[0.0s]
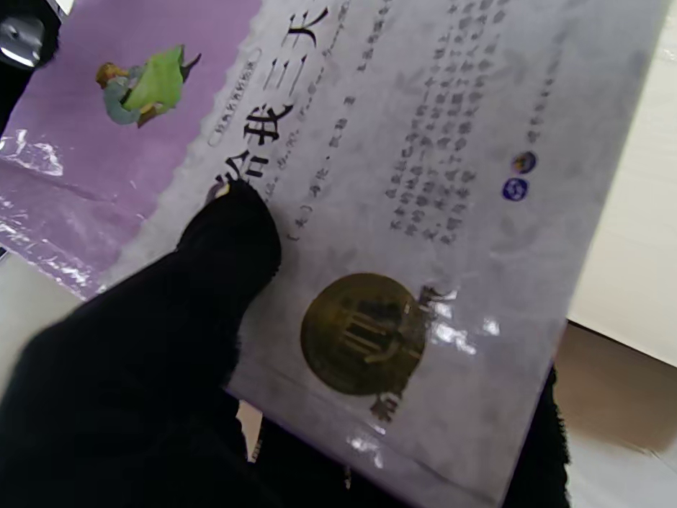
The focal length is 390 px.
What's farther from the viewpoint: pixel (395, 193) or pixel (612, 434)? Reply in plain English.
Pixel (612, 434), I'd say.
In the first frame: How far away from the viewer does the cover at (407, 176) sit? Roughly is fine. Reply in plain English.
The depth is 10 centimeters.
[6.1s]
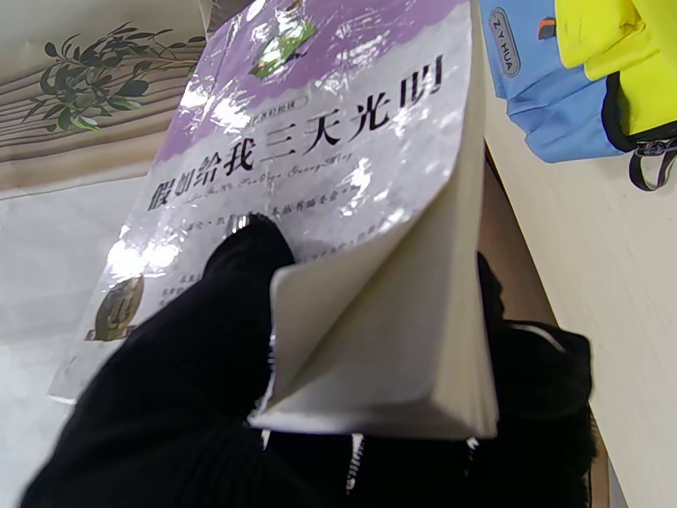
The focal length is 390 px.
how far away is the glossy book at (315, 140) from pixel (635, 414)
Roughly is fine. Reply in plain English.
46 centimeters
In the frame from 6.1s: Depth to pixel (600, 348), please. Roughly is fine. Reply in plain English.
Around 44 centimeters.
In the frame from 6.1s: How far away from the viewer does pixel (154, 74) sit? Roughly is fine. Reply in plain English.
The camera is 74 centimeters from pixel (154, 74).
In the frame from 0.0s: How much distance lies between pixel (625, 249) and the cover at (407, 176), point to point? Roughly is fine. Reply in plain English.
They're about 32 centimeters apart.
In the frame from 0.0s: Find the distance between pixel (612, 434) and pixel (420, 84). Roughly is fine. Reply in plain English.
About 46 centimeters.
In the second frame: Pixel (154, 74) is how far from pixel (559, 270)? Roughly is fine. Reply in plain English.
About 76 centimeters, straight-line.
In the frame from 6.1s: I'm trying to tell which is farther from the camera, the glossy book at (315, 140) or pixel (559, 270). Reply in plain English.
Pixel (559, 270) is more distant.
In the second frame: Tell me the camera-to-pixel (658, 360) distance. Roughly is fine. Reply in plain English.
About 36 centimeters from the camera.
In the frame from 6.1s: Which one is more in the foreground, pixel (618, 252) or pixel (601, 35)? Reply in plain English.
Pixel (601, 35) is closer to the camera.
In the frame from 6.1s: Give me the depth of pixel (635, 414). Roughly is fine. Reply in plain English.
It's about 41 centimeters away.
